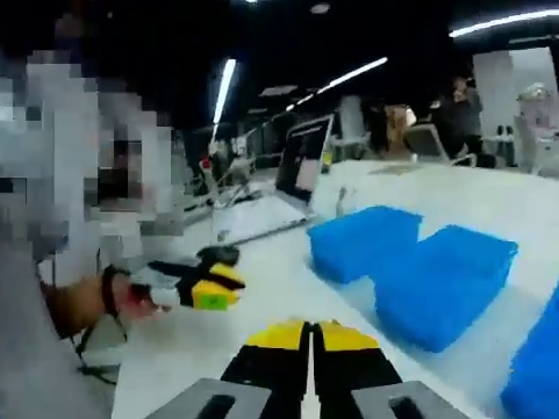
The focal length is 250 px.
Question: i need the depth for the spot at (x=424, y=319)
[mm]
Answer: 174 mm

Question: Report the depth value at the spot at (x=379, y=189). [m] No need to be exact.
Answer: 0.78 m

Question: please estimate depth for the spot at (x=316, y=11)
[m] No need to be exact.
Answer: 2.35 m

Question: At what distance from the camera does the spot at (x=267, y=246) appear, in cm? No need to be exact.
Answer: 52 cm

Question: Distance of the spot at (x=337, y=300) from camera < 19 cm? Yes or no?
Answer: no

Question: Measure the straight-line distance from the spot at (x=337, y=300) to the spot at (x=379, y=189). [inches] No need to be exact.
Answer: 23 in

